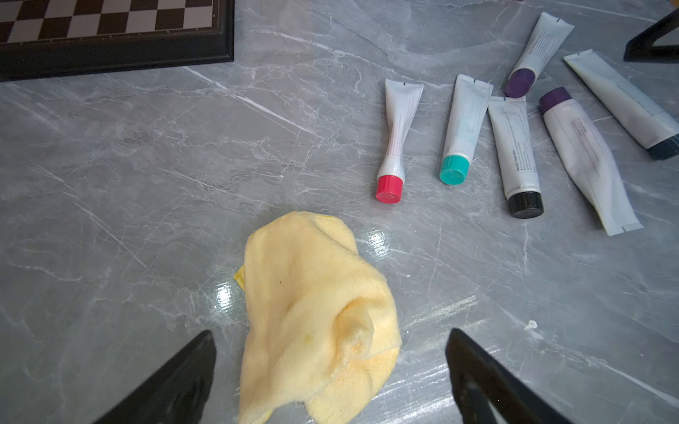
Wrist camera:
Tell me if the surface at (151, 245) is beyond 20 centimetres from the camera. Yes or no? yes
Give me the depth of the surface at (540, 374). 22.7 centimetres
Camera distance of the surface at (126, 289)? 24.4 centimetres
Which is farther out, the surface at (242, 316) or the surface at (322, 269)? the surface at (242, 316)
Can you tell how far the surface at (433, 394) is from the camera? 22.2 centimetres
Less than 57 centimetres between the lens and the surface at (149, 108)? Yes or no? yes
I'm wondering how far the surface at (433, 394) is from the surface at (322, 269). 15.6 centimetres
